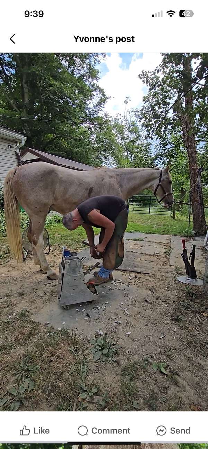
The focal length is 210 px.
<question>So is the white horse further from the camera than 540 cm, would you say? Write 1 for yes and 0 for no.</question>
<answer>0</answer>
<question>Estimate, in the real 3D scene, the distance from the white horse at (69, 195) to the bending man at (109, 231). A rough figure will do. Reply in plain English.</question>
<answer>Around 103 cm, point to point.</answer>
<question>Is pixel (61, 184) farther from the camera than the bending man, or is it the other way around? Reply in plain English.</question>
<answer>Pixel (61, 184) is farther.</answer>
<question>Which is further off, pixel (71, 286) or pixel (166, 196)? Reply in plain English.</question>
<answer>The farther one is pixel (166, 196).</answer>
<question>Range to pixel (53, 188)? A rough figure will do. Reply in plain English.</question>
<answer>Pixel (53, 188) sits about 291 cm away.</answer>
